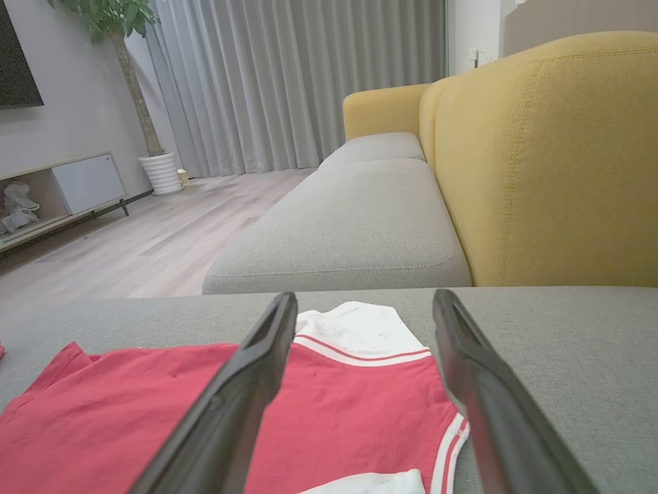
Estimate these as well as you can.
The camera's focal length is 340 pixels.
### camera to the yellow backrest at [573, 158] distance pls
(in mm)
448 millimetres

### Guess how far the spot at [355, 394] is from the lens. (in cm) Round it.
29 centimetres

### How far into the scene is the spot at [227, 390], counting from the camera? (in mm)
74 millimetres

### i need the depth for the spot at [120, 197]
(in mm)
2833 millimetres

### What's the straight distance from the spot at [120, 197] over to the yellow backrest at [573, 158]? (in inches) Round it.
122 inches

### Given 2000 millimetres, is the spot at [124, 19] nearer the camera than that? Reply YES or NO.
NO

